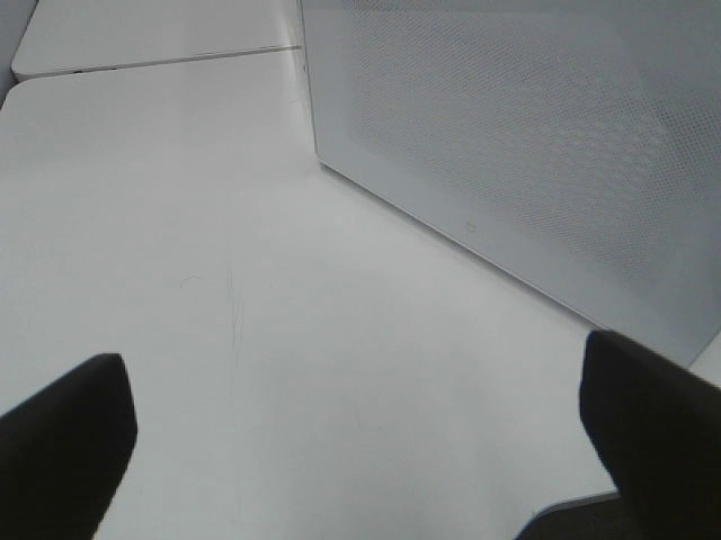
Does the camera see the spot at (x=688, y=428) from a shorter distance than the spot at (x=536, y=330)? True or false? true
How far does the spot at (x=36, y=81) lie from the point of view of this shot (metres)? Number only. 0.665
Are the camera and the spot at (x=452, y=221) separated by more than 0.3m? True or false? true
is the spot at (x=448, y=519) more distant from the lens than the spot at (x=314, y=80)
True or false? false
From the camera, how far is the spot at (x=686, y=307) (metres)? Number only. 0.328
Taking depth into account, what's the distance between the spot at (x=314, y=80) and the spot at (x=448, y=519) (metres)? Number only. 0.343
